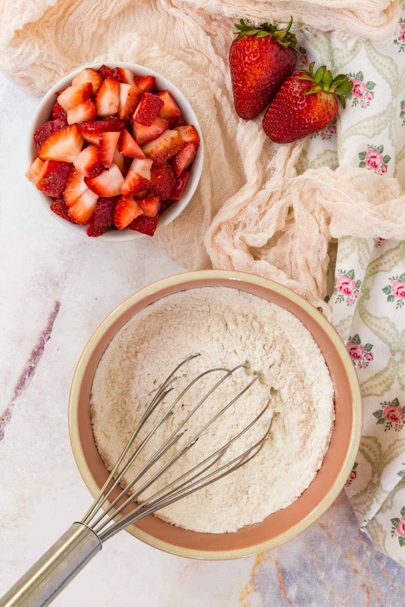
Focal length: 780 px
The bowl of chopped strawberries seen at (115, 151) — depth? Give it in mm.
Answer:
469 mm.
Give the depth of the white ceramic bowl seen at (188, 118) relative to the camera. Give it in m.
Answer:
0.485 m.
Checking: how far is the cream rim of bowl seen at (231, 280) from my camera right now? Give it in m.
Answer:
0.446 m.
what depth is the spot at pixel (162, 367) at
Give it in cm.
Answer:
48.5 cm.
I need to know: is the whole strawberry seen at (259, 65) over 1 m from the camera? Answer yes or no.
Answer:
No.
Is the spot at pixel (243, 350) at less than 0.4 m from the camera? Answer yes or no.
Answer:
No.
